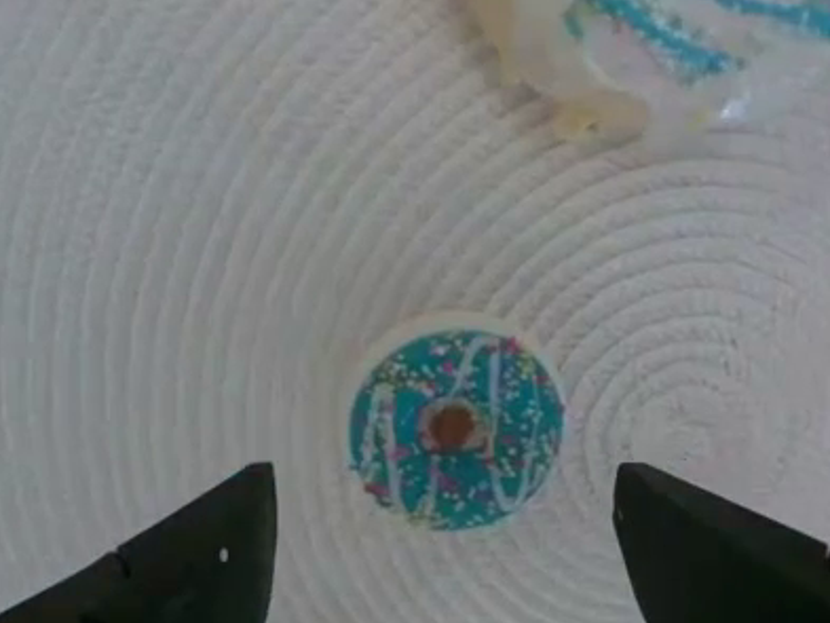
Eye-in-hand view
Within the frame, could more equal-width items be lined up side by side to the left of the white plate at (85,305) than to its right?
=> no
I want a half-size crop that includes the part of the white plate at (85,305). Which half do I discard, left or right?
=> right
